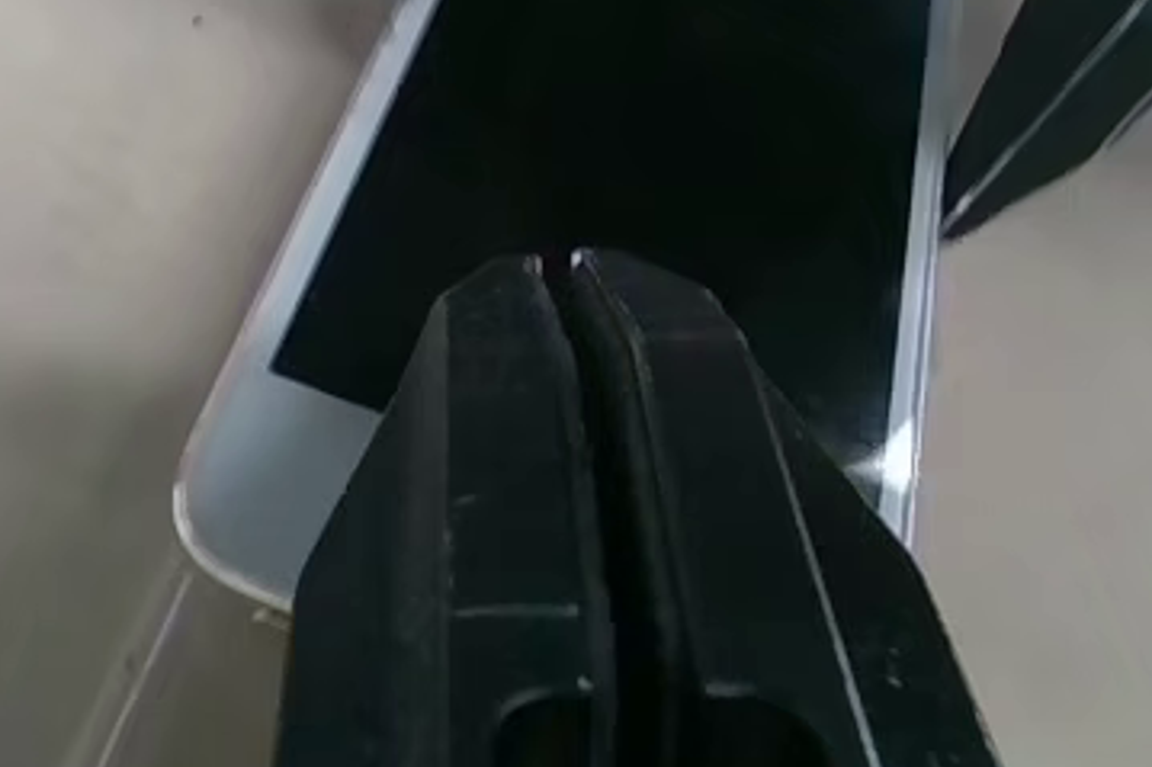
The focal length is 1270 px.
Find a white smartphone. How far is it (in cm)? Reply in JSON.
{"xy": [675, 62], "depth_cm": 12.9}
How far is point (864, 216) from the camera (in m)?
0.123
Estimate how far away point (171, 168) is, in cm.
12.8
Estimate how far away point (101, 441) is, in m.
0.111
